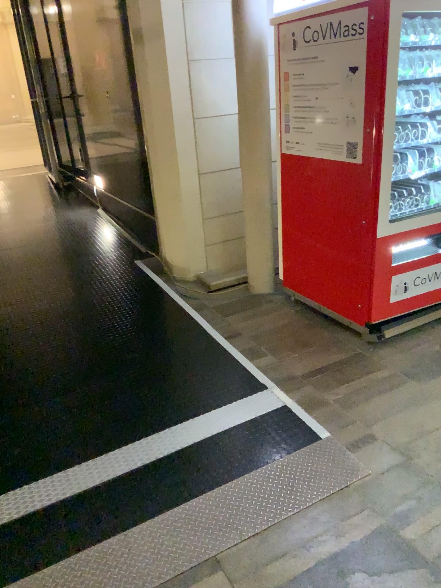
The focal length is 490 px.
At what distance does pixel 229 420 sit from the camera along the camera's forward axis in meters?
2.31

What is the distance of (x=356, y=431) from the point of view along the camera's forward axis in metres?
2.21

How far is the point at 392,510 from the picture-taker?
5.94ft

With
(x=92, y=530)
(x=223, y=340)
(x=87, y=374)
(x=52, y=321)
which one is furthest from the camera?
(x=52, y=321)

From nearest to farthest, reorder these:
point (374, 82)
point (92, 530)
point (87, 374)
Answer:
point (92, 530) < point (374, 82) < point (87, 374)

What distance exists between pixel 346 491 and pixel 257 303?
1822 millimetres

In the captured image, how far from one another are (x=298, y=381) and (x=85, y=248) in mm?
2539

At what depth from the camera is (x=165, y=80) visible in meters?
3.48

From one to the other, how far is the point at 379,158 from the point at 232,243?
72.1 inches

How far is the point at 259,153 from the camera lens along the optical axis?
335cm

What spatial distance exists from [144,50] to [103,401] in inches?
97.9

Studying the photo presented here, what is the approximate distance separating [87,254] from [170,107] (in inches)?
57.2

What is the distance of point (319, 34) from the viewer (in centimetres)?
264

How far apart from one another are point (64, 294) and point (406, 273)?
2352mm

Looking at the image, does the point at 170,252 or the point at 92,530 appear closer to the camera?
the point at 92,530

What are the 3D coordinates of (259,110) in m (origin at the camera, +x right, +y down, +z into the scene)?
(0.27, -1.17, 3.23)

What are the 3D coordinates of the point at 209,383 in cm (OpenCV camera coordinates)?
(-6, 51, 258)

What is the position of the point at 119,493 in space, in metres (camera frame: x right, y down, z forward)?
(-0.40, 0.82, 1.95)

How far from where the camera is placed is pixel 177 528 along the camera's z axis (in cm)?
179

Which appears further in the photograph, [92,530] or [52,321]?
[52,321]

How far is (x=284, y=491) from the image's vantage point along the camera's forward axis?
191 centimetres

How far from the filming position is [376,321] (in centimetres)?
289

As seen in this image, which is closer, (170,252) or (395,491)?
(395,491)
